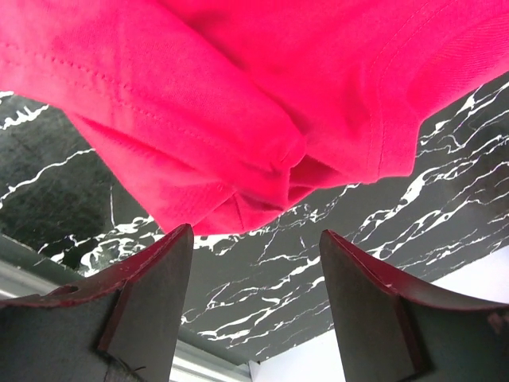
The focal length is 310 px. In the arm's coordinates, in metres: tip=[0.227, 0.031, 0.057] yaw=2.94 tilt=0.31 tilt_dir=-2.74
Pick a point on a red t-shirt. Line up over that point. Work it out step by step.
Red t-shirt: at (225, 109)
Where the gripper would land: (239, 193)
Error right in the image ≈ -0.006 m
Error up in the image ≈ 0.053 m
Image right, in the arm's axes = (cos(yaw), sin(yaw)) = (cos(2.94), sin(2.94)) = (-0.980, 0.200)
Image up, in the arm's axes = (-sin(yaw), cos(yaw)) = (-0.200, -0.980)
Move = error right × image right + error up × image up = -0.006 × (-0.980, 0.200) + 0.053 × (-0.200, -0.980) = (-0.005, -0.053) m
New position = tip + move = (0.227, 0.031) + (-0.005, -0.053) = (0.222, -0.022) m
Distance to move = √((-0.005)² + (-0.053)²) = 0.053 m
Lined up already (within 0.02 m)? 0.053 ≥ 0.02, so no
